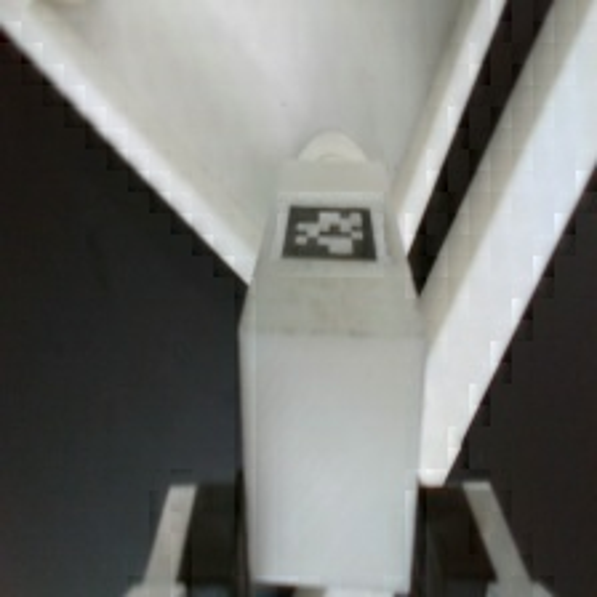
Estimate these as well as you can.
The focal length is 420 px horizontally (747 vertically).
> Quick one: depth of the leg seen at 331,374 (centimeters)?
approx. 7.1 cm
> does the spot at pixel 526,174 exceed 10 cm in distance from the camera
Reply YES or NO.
YES
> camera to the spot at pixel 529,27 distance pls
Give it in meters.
approx. 0.158 m
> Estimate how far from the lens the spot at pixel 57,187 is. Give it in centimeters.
approx. 17.5 cm
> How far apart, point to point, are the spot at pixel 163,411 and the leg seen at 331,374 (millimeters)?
approx. 134 mm
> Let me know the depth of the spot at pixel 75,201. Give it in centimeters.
approx. 17.6 cm
